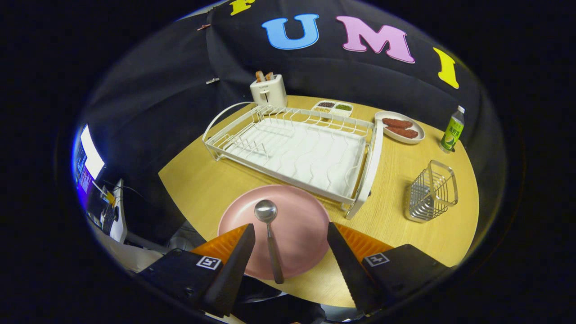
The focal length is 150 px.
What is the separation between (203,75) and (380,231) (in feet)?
3.618

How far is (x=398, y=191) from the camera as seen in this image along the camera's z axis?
0.250m

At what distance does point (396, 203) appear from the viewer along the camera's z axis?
23.3 centimetres

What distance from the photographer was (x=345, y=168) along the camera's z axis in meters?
0.312

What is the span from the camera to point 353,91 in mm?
589

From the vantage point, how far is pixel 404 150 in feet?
1.096

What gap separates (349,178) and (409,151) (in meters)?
0.241

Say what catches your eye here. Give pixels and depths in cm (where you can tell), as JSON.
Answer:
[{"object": "pink plate", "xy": [297, 225], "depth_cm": 22.8}, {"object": "white toaster", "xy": [268, 90], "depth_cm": 46.2}, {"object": "white dish rack", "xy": [297, 150], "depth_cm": 37.8}, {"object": "wooden table", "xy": [202, 189], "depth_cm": 34.3}, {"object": "monitor", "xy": [87, 164]}, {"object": "wire basket", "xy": [431, 191]}]

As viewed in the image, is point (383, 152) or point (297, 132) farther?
point (297, 132)

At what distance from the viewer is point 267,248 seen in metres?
0.204

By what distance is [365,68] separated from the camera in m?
0.458

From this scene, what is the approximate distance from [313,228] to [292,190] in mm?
86

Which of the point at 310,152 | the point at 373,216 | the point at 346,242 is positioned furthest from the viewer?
the point at 310,152

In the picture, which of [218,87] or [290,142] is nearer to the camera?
[290,142]

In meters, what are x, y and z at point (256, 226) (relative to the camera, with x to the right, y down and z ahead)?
(-0.062, 0.120, 0.238)

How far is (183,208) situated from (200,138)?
1.289ft

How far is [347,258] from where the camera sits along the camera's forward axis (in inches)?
3.20

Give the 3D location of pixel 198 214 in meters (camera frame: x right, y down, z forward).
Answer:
(-0.225, 0.129, 0.287)
